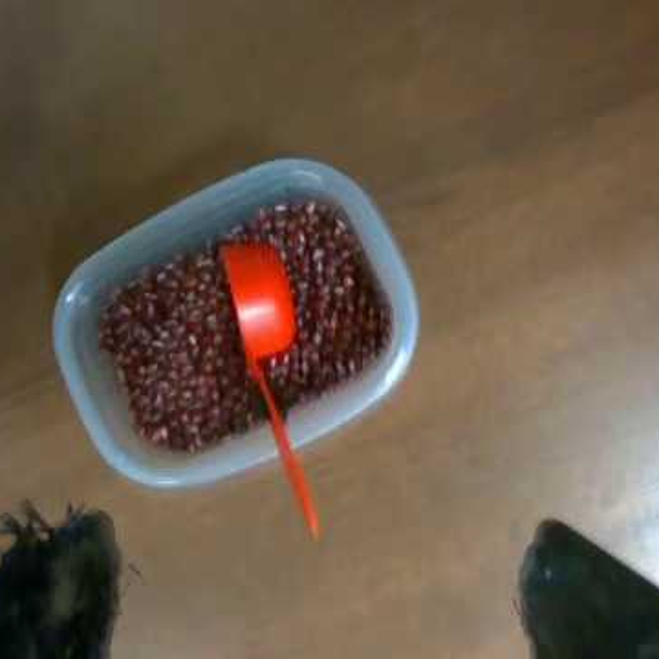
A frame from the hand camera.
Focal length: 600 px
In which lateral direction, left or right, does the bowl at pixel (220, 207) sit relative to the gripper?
From the hand's current position, the bowl at pixel (220, 207) is to the left.
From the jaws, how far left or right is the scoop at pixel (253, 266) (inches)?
Lining my fingers up with the scoop at pixel (253, 266) takes a sideways move of 1.4 inches to the left.
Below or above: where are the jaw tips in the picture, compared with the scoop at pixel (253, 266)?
In the picture, the jaw tips are below the scoop at pixel (253, 266).
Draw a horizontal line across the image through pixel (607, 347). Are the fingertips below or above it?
In the image, the fingertips are below pixel (607, 347).
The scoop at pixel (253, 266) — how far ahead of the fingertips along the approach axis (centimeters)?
Along the gripper's pointing direction, the scoop at pixel (253, 266) lies ahead of the fingertips by 18.9 centimeters.
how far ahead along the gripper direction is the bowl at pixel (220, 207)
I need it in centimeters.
The approach depth from the fingertips to the bowl at pixel (220, 207) is about 19.5 centimeters.
